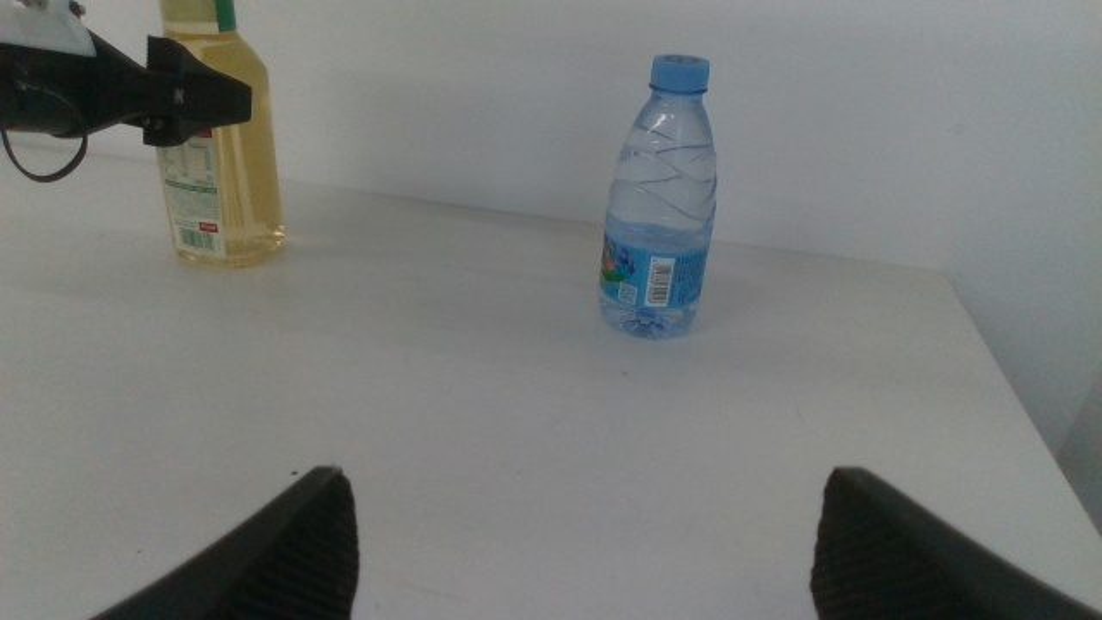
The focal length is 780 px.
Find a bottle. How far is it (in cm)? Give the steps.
Position in the image: (660, 216)
Edge pixels: (641, 336), (684, 55)
Apparent size = √((684 − 641)² + (336 − 55)²) = 284 px
True size ≈ 16.9 cm
Distance from the camera = focal length × true size / apparent size = 780 × 16.9 / 284 = 46.4 cm
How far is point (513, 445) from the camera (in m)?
0.40
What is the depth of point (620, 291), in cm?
48.3
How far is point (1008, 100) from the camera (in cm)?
55.5
